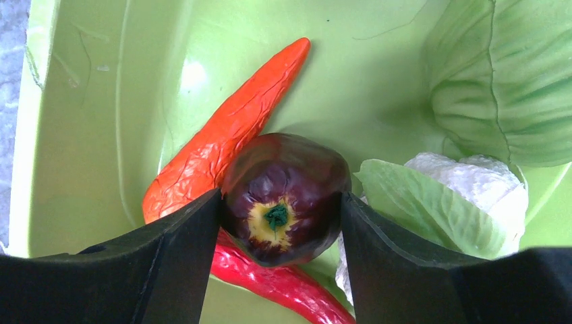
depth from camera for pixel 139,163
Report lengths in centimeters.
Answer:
Roughly 17.7 cm.
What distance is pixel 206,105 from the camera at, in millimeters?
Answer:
It's about 188 mm away.
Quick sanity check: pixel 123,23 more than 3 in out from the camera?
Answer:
yep
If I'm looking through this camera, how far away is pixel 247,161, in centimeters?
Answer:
13.6 cm or so.
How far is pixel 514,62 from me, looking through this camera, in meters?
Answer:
I'd say 0.116 m.
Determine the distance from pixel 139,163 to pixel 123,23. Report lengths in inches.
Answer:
Looks like 3.1 in.
